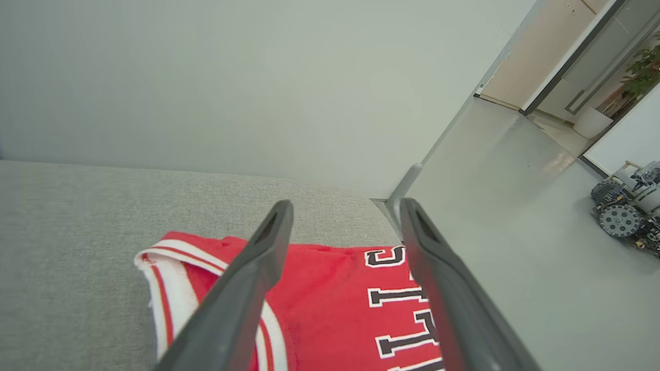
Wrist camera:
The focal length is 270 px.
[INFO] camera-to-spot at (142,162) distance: 55.6 cm
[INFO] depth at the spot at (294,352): 16.1 cm
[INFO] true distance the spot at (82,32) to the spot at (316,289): 50.9 cm
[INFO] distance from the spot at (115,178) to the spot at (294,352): 24.2 cm
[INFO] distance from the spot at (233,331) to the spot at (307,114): 57.0 cm
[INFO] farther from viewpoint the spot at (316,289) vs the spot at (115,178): the spot at (115,178)
